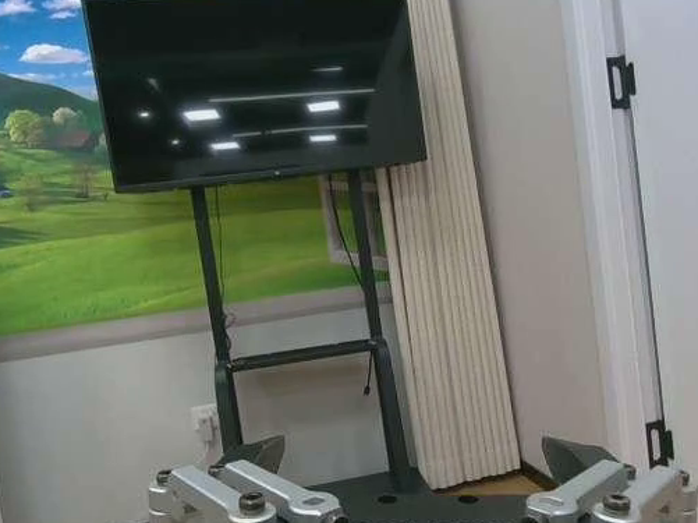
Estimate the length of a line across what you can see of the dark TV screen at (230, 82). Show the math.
Actual size ≈ 95.3 cm
Edges: (99, 97), (413, 63)
Size in pixels = √((413 − 99)² + (97 − 63)²) = 316 px
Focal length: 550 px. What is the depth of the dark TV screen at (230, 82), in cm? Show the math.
Depth = focal length × actual size / size in pixels = 550 × 95.3 / 316 = 165.9 cm
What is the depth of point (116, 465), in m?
1.88
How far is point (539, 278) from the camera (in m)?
1.69
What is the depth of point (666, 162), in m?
1.38
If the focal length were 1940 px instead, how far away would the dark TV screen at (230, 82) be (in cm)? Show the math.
Depth = focal length × actual size / size in pixels = 1940 × 95.3 / 316 = 585.1 cm
